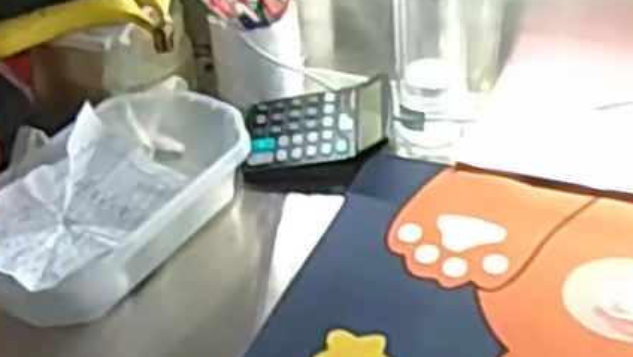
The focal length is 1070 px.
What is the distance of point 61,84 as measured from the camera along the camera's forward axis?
110.8cm

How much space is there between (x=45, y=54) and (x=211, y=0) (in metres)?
0.194

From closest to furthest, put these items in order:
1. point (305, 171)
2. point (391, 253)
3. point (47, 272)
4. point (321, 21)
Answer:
point (47, 272)
point (391, 253)
point (305, 171)
point (321, 21)

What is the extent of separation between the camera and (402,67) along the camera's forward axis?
99.7 centimetres

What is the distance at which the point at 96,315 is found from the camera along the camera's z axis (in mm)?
840

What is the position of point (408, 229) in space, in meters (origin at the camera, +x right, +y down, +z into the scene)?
(0.078, 0.043, 0.908)

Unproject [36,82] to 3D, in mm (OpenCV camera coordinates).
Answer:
(-285, -97, 1092)

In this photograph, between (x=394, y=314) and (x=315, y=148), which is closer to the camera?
(x=394, y=314)

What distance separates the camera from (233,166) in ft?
3.012

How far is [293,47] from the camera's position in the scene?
107.6cm

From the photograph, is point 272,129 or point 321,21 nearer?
point 272,129

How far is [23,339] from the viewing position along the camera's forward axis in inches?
36.52

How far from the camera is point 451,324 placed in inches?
32.02

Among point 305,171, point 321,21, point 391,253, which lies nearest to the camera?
point 391,253

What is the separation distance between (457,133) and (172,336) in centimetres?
33.6

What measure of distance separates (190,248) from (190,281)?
1.10 inches

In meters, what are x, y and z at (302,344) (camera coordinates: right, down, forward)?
(-0.010, 0.124, 0.808)

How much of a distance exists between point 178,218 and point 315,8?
1.176 ft

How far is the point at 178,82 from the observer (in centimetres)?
103.6

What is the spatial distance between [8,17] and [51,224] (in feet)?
0.640

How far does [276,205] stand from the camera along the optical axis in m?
1.143

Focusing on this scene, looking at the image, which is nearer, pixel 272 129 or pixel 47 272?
pixel 47 272

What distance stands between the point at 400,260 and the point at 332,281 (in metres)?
0.059
